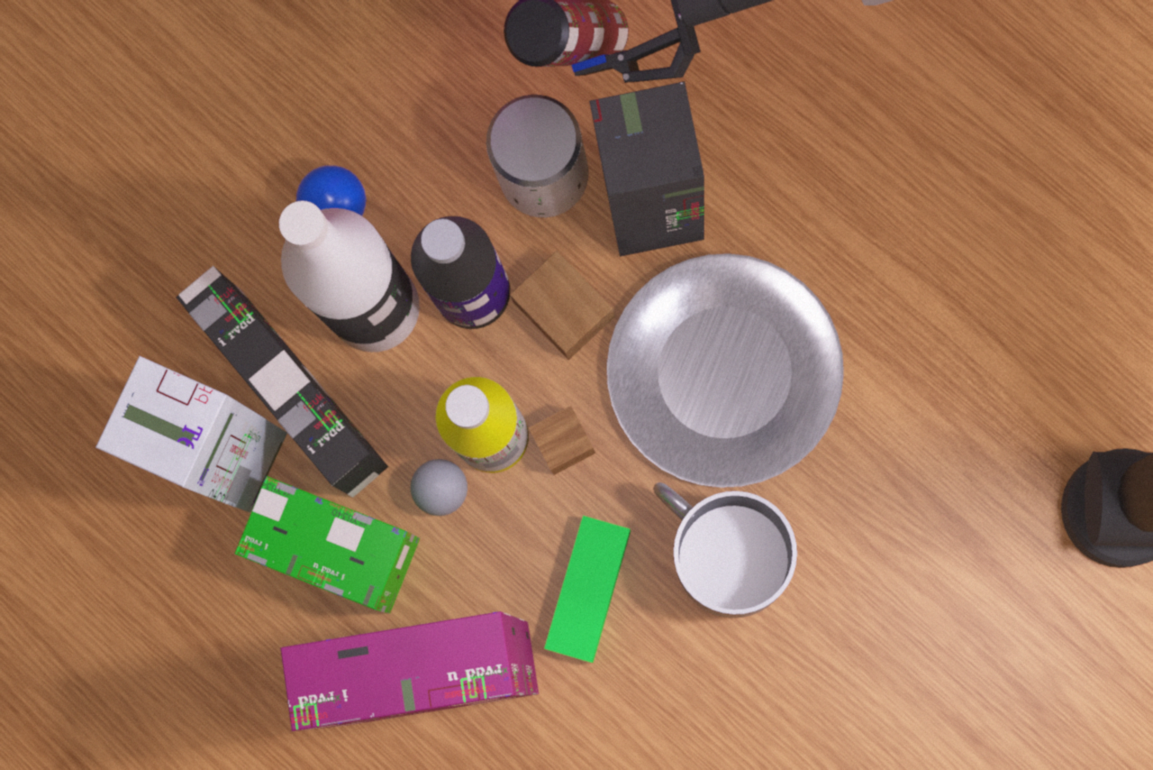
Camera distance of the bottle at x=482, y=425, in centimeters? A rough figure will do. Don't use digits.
One hundred forty-seven centimetres.
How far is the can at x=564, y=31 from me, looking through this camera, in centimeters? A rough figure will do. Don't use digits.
One hundred forty-eight centimetres.
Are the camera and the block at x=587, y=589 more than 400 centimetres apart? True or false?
False.
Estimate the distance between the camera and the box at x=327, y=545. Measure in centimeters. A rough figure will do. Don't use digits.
One hundred fifty-four centimetres.
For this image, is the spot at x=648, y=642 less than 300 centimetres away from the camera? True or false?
True.
